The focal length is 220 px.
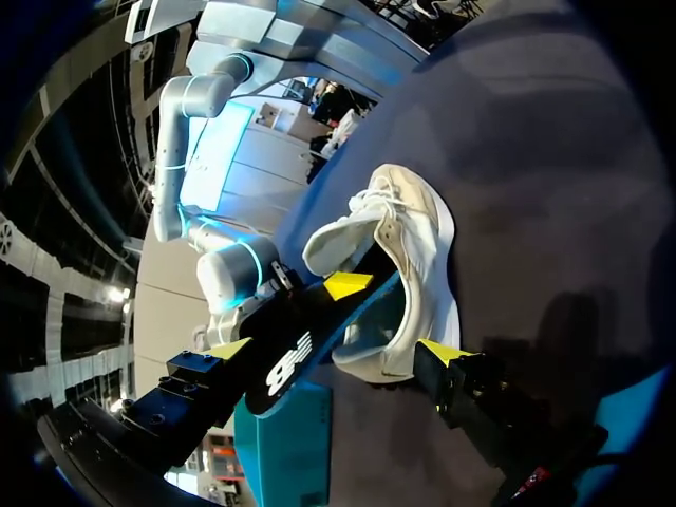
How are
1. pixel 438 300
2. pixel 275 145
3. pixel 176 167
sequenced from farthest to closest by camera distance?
pixel 275 145
pixel 176 167
pixel 438 300

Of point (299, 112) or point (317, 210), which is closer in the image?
point (317, 210)

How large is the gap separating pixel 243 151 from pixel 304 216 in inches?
86.44

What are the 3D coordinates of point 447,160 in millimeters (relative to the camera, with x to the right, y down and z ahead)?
(154, -137, 260)

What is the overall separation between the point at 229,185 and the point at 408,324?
252.3 centimetres

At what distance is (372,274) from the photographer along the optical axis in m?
0.203

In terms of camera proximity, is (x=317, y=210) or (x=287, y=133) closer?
(x=317, y=210)

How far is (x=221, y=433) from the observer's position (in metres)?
1.710

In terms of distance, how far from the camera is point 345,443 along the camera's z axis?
28.7cm

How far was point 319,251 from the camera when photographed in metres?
0.212

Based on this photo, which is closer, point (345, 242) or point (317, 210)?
point (345, 242)

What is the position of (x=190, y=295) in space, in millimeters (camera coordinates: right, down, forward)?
(-1430, 357, 1847)

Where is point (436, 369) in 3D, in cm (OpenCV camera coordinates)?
(4.3, 4.7, 7.9)

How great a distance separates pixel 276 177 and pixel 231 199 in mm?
651

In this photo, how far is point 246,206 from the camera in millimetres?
2188

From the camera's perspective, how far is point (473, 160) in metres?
0.221

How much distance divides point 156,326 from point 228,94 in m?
2.204

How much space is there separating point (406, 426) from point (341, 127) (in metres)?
2.637

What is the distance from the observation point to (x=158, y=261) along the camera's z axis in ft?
5.507

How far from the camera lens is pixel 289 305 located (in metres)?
0.231

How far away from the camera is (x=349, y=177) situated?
1.686 feet

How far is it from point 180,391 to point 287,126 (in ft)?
11.364

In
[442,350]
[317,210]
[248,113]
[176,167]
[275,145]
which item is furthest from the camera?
[275,145]
